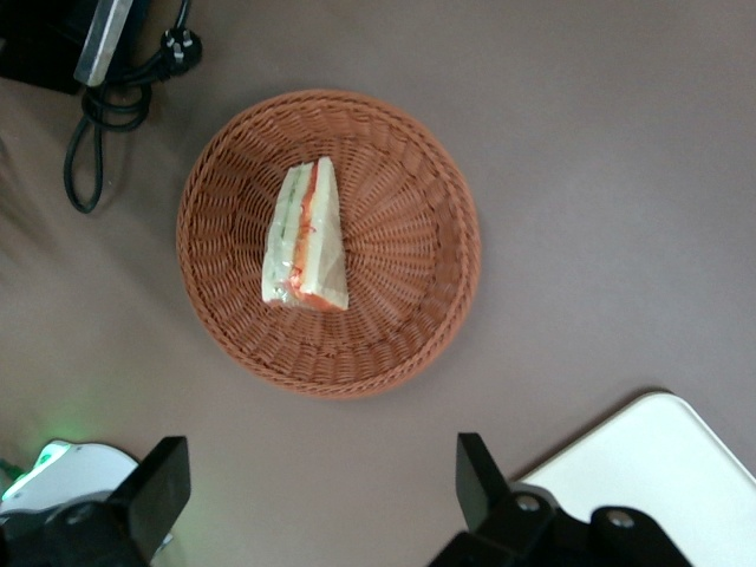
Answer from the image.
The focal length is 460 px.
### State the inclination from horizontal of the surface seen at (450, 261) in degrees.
roughly 64 degrees

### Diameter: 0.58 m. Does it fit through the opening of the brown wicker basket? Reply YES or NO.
NO

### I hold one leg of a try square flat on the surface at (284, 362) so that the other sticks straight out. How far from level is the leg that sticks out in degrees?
roughly 32 degrees

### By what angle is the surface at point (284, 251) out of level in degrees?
roughly 52 degrees

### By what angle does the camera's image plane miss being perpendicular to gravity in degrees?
roughly 15 degrees

